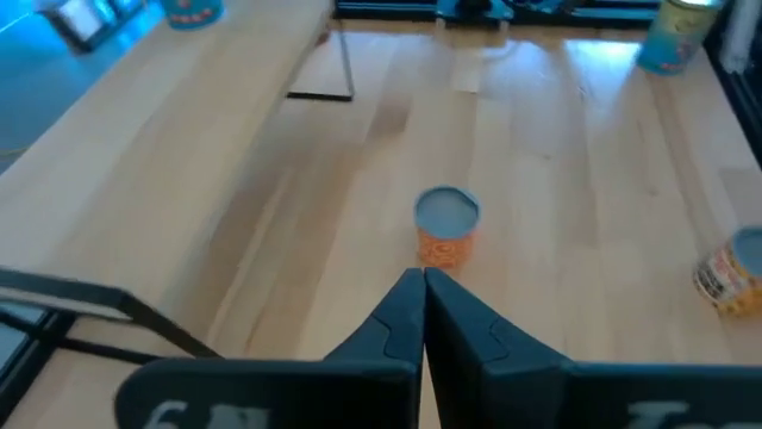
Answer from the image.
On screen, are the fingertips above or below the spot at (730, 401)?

above

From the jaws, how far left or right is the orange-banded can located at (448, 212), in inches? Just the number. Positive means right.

2.0

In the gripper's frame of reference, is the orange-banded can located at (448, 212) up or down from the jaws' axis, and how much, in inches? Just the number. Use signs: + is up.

-2.7

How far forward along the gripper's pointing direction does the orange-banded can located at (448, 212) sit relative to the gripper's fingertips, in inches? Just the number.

10.4

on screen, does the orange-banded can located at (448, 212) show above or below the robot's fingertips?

above

